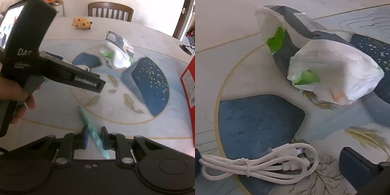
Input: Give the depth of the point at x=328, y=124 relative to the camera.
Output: Approximately 18.6 centimeters.
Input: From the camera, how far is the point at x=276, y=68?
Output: Approximately 23.1 centimeters.
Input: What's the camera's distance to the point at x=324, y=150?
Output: Approximately 16.8 centimeters.
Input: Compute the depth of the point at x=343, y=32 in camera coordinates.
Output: Approximately 29.3 centimeters.
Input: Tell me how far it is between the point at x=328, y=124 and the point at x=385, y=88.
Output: Approximately 7.9 centimeters.
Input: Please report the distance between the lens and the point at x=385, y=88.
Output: Approximately 22.1 centimeters.
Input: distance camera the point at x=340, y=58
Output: Approximately 15.4 centimeters.
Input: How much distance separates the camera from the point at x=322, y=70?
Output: Approximately 17.4 centimeters.
